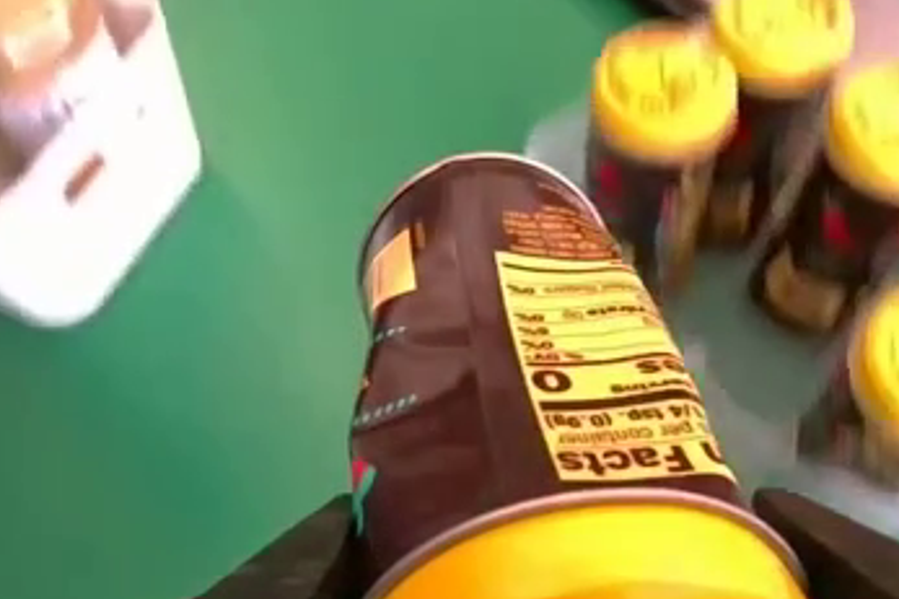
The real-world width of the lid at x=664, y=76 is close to 48 millimetres.
